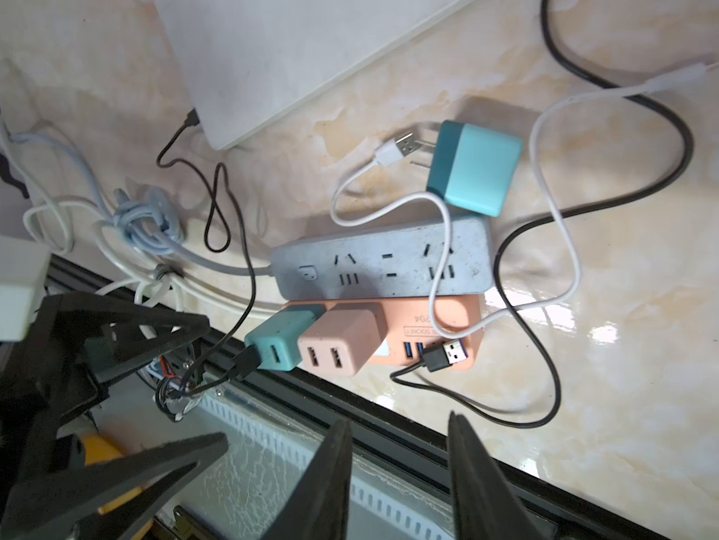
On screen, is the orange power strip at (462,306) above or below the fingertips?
In the 2D image, the orange power strip at (462,306) is above the fingertips.
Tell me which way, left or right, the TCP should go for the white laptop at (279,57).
Should be left.
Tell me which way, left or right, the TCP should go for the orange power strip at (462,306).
Should be right.
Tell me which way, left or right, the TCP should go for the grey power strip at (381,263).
Should be left.
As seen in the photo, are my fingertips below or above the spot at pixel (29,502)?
The fingertips appear above the spot at pixel (29,502) in the photo.
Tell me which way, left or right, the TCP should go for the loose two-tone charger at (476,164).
Should be right.
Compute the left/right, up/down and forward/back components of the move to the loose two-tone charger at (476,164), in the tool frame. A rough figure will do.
Move the gripper 4 cm right, 6 cm up and 11 cm forward.
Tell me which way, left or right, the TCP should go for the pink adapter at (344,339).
Should be left.
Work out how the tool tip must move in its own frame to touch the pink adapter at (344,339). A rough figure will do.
Using the gripper's own axes, the move from the fingertips to the pink adapter at (344,339) is 3 cm left, 3 cm down and 8 cm forward.
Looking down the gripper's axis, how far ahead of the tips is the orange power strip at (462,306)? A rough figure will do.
10 cm forward.
